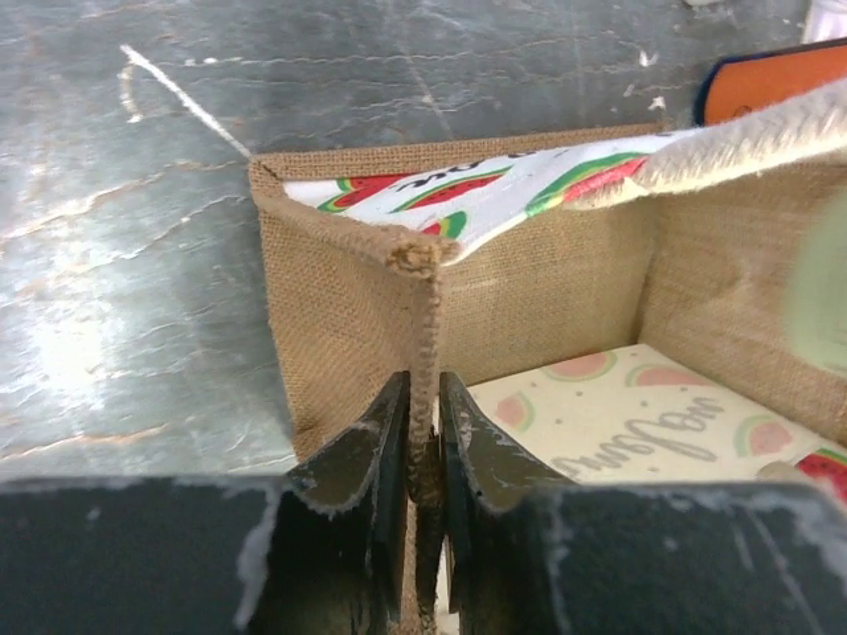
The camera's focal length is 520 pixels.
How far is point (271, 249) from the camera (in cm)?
20.5
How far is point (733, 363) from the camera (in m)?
0.25
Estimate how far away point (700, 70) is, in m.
0.29
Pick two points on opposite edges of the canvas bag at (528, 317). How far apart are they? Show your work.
True span ≈ 22.3 cm
Endpoints: (277, 349), (784, 285)
Span in pixels = √((784 − 277)² + (349 − 285)²) = 511 px
